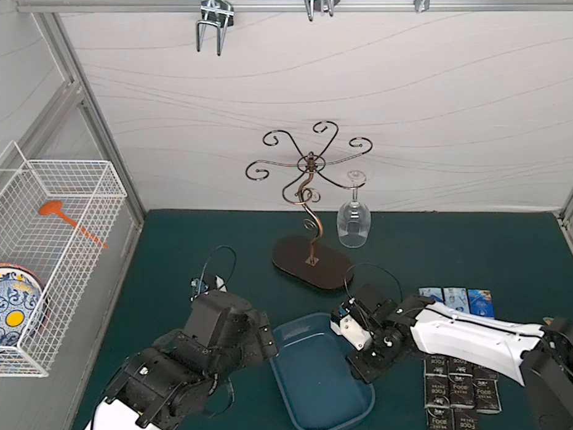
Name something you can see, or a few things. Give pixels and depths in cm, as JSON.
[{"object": "black Face pack in box", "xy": [440, 425], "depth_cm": 85.3}, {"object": "metal scroll cup stand", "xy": [299, 259], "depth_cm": 110.6}, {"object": "white wire basket", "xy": [3, 288], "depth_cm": 63.3}, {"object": "orange plastic spoon", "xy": [54, 207], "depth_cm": 79.6}]
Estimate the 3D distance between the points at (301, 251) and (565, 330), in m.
0.673
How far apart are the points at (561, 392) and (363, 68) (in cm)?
72.9
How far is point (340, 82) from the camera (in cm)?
96.3
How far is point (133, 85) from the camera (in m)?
0.971
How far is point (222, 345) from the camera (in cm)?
53.7
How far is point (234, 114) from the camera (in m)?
1.043
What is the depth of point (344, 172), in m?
0.839
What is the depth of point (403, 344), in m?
0.672
